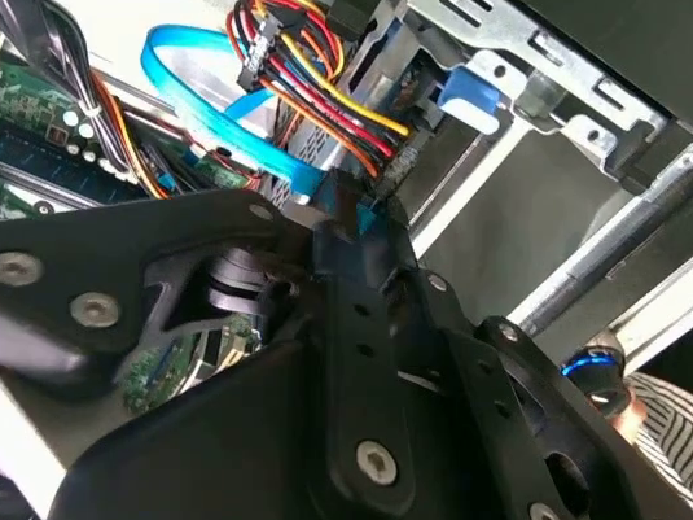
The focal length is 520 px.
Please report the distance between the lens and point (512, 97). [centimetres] About 13.8 centimetres.
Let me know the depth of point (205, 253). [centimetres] That's 9.4 centimetres.
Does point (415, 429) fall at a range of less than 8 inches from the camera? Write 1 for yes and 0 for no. 1
